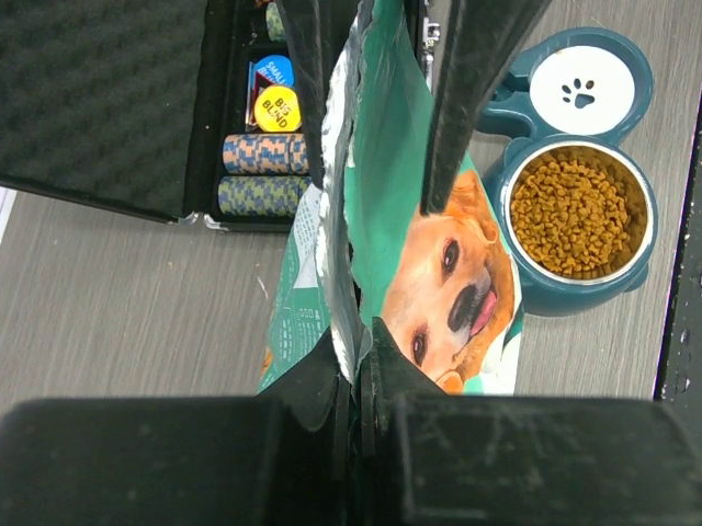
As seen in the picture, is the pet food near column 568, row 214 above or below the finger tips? above
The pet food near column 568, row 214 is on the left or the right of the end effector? right
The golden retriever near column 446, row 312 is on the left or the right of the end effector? right
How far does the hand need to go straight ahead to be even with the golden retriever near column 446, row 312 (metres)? 0.031m
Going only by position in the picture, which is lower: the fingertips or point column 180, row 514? point column 180, row 514
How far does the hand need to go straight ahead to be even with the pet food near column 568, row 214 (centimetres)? 19.4cm
